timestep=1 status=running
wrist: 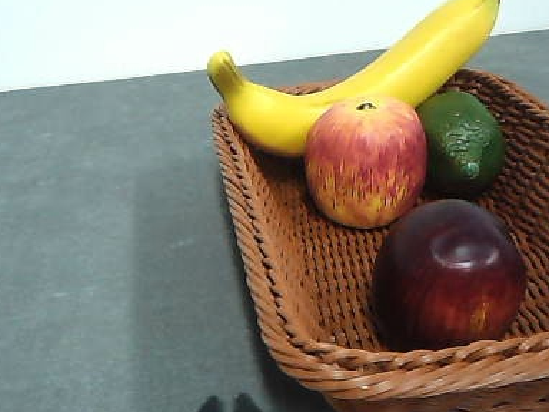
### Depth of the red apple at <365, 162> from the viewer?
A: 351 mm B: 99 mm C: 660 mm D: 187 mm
A: 351 mm

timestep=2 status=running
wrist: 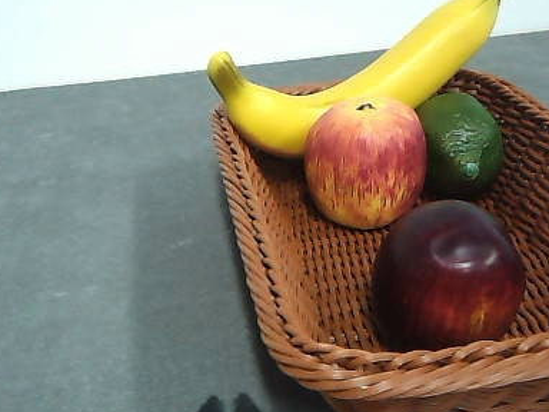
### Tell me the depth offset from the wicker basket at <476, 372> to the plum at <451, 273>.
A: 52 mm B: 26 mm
A: 52 mm

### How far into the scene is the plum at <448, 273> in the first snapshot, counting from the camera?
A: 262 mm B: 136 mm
A: 262 mm

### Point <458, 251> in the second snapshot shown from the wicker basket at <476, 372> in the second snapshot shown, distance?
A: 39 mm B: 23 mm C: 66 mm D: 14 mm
C: 66 mm

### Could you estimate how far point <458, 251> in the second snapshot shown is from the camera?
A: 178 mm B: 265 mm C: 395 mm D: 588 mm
B: 265 mm

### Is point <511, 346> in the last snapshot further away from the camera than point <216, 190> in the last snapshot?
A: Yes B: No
B: No

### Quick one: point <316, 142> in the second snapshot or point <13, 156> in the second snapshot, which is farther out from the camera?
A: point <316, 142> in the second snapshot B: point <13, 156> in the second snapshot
B: point <13, 156> in the second snapshot

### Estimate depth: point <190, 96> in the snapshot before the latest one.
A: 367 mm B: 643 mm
B: 643 mm

